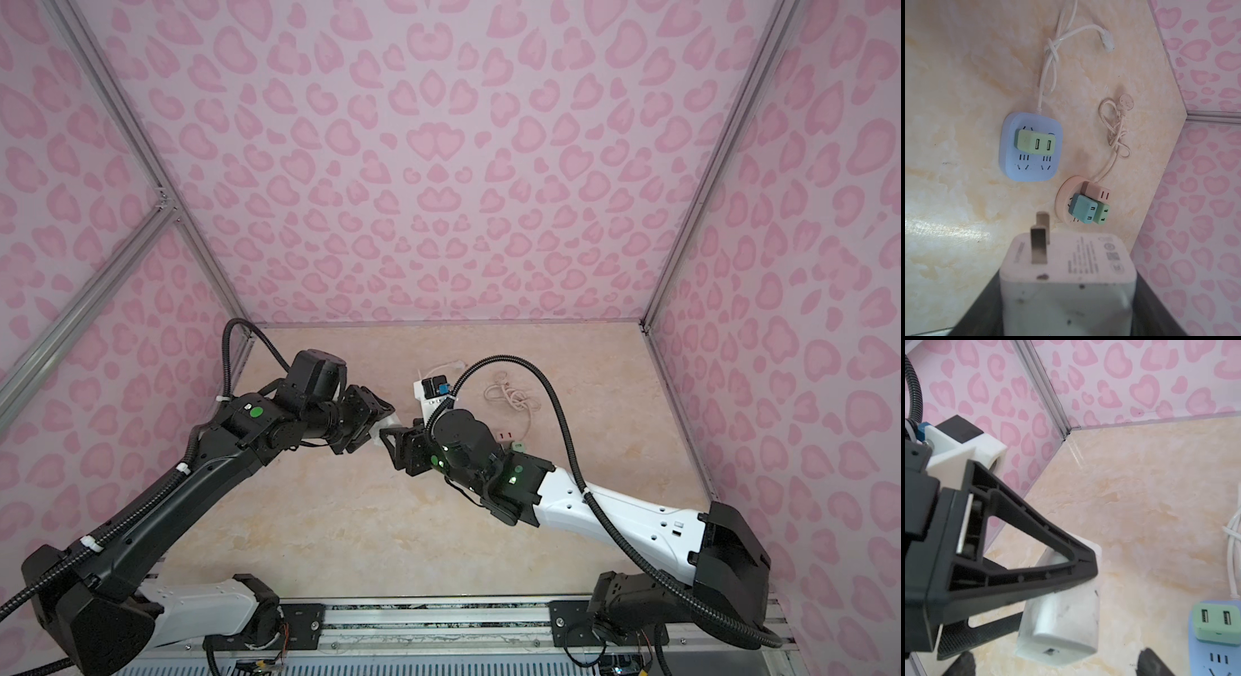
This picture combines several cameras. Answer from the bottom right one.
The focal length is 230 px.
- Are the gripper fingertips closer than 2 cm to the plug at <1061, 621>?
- No
